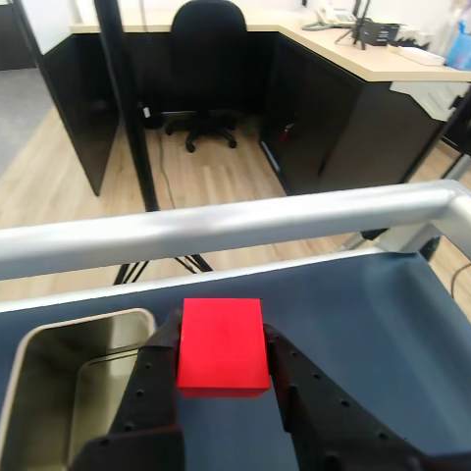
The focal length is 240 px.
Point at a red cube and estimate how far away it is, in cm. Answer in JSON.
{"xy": [220, 347], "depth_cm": 11.3}
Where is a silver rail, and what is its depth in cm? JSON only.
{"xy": [195, 231], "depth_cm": 20.3}
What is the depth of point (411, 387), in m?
0.209
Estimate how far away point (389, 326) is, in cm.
23.8
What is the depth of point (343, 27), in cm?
105.3
